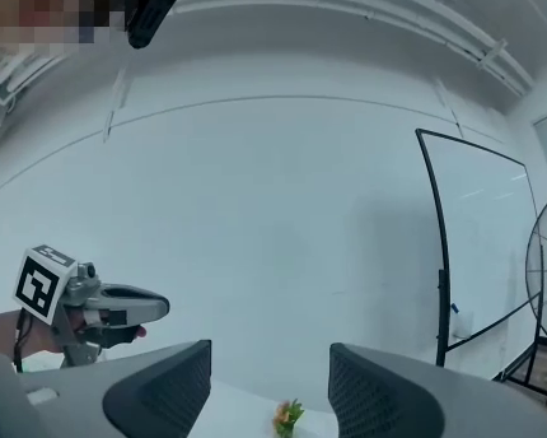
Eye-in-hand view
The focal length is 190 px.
The distance between the lens and the surface at column 358, row 161 is 38.1 inches.
The surface at column 319, row 88 is at a depth of 42.7 inches.
The estimated depth of the surface at column 172, row 241 from the camera is 33.0 inches.
Along the camera's viewing axis, the surface at column 153, row 141 is 37.9 inches out.
The surface at column 220, row 418 has a depth from the camera of 15.2 inches.
